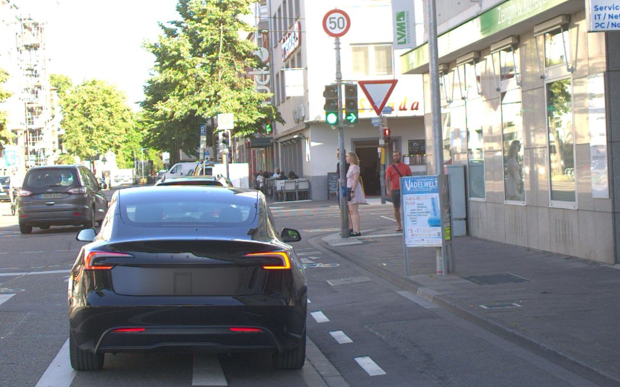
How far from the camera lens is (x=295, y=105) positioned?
71.2m

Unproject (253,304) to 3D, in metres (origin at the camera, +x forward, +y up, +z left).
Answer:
(10.10, -0.79, 0.40)

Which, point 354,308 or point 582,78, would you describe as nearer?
point 354,308

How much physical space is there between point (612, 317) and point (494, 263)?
7138 mm

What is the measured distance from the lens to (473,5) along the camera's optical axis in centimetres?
2621

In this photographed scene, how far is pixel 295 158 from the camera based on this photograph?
7413 centimetres

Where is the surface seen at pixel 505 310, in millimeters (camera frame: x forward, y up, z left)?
(14073, -1146, -1930)

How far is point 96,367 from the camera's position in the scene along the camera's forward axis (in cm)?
1063

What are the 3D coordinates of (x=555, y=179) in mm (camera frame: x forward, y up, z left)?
(20846, 200, -3574)

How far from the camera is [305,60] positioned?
65.2 meters

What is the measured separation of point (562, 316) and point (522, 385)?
3.57 m

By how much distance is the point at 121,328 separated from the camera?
32.9 feet

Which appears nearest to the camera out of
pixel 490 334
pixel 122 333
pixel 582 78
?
pixel 122 333

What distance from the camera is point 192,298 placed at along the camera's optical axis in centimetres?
1009

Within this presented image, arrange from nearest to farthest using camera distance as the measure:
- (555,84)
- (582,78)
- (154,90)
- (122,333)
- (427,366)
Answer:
(122,333)
(427,366)
(582,78)
(555,84)
(154,90)

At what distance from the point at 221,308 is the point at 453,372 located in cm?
190

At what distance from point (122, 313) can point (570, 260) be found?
36.0 ft

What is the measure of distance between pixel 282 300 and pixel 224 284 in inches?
17.0

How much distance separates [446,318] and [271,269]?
14.8 feet

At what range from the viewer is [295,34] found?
69760mm

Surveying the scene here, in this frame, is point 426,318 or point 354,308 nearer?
point 426,318

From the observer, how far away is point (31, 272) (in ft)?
76.2

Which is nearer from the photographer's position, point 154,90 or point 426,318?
point 426,318
